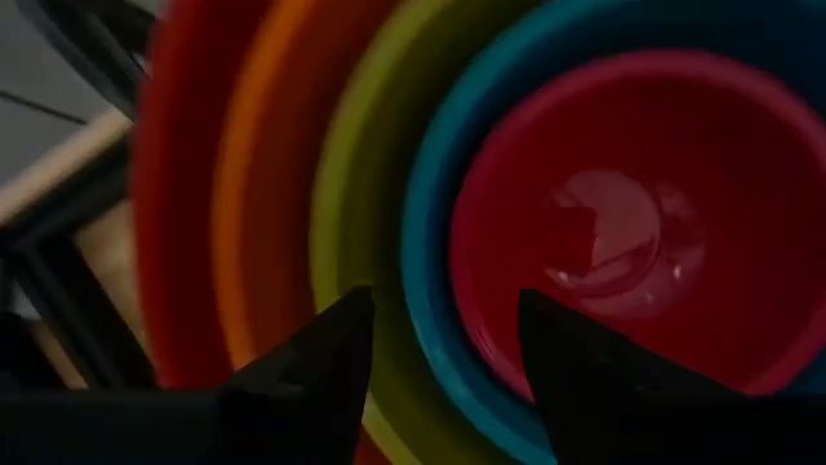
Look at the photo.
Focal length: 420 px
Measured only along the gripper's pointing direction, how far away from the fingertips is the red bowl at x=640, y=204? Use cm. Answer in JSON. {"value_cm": 4.3}
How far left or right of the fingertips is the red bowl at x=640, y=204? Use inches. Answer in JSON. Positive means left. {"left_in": -2.7}
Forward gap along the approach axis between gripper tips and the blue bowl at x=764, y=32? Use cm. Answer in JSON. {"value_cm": 3.1}
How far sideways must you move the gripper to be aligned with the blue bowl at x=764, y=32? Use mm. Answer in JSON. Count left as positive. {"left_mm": -86}
